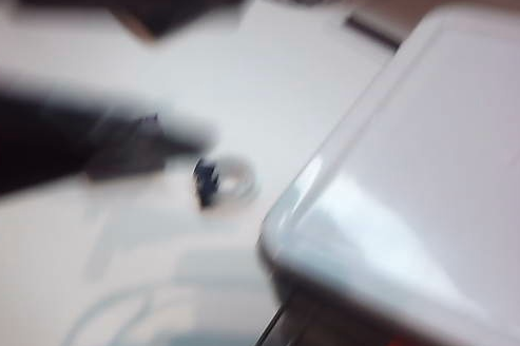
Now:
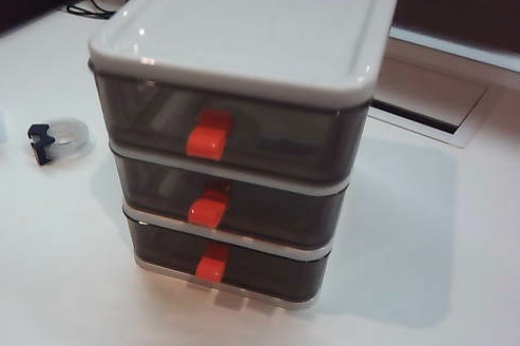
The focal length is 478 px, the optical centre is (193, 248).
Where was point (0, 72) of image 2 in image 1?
[178, 74]
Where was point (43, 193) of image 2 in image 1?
[201, 247]
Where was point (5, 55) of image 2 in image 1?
[186, 49]
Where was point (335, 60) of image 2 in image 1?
out of view
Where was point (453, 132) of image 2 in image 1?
out of view
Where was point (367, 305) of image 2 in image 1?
out of view
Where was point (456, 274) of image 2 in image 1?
out of view
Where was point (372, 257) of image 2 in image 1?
out of view
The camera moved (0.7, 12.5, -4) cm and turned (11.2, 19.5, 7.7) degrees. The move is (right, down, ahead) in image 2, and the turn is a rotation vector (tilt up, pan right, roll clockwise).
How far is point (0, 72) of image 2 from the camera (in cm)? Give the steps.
Same point in image 1: (178, 74)
Lens distortion: small
Without the rotation = (178, 74) rotated by (-11.2, -19.5, -7.7) degrees = (-6, 180)
Disparity in y = 180 - 72 = 108 px
Pixels from centre = 180 - 248 = -68 px
Depth = (focal length * move down - pixels from centre * move ahead) / disparity = (478 * 12.5 - (-68) * (-4)) / 108 = (5975 - 272) / 108 = 5703 / 108 = 52.8 cm
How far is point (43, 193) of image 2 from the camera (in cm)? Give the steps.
Same point in image 1: (201, 247)
Lens distortion: small
Without the rotation = (201, 247) rotated by (-11.2, -19.5, -7.7) degrees = (38, 355)
Disparity in y = 355 - 193 = 162 px
Pixels from centre = 355 - 248 = 107 px
Depth = (focal length * move down - pixels from centre * move ahead) / disparity = (478 * 12.5 - 107 * (-4)) / 162 = (5975 - (-428)) / 162 = 6403 / 162 = 39.5 cm
